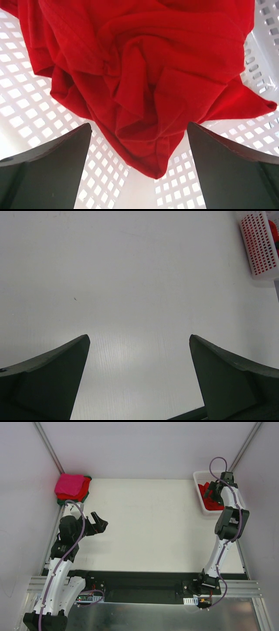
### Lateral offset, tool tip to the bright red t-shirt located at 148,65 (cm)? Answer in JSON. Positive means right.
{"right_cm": 0.8}

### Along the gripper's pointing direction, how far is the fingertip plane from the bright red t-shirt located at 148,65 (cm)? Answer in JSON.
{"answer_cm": 3.4}

